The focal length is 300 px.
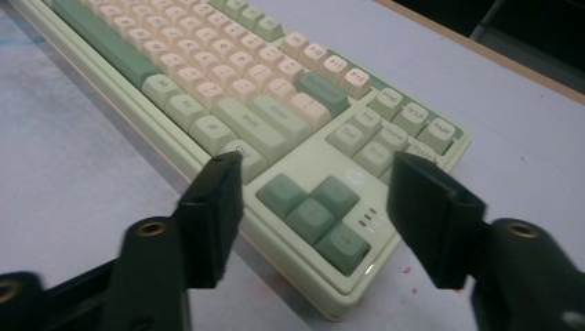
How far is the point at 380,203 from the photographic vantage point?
0.512 feet

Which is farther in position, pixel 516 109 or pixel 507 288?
pixel 516 109

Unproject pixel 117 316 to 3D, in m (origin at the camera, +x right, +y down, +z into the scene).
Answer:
(-0.028, 0.024, 0.048)

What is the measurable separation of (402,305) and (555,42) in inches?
64.42

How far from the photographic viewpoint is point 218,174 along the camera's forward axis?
86 mm

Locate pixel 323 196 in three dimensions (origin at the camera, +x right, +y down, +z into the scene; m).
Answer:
(0.016, 0.015, 0.148)

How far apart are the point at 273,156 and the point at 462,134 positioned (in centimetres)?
13.1

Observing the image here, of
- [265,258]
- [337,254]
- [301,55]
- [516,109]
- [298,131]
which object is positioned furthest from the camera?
[516,109]

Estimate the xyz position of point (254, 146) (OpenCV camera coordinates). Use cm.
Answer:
(-2.0, -1.0, 16.4)

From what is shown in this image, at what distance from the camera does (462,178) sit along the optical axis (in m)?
0.219

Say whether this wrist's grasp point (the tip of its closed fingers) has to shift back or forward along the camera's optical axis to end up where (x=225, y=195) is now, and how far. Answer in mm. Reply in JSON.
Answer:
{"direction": "back", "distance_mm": 32}

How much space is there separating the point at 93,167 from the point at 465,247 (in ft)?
0.589

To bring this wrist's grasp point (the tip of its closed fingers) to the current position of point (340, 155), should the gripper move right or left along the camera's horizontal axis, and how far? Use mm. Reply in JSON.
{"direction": "right", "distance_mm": 19}

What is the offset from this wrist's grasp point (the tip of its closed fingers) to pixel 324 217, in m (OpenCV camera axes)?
(0.006, 0.017, 0.026)

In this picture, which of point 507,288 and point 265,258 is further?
point 265,258

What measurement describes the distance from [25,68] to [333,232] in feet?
0.772

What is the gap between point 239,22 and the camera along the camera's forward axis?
242 millimetres

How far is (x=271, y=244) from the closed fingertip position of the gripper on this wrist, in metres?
0.043

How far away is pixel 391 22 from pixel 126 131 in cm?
34.2

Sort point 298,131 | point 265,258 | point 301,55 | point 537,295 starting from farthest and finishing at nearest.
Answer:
point 301,55, point 298,131, point 265,258, point 537,295

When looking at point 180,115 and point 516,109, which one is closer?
point 180,115

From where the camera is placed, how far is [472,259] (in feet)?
0.248

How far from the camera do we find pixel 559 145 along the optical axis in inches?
10.69

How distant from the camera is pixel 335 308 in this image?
12.8cm

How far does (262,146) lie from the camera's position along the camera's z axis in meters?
0.161

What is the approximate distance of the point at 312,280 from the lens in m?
0.129

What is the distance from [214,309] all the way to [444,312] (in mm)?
114
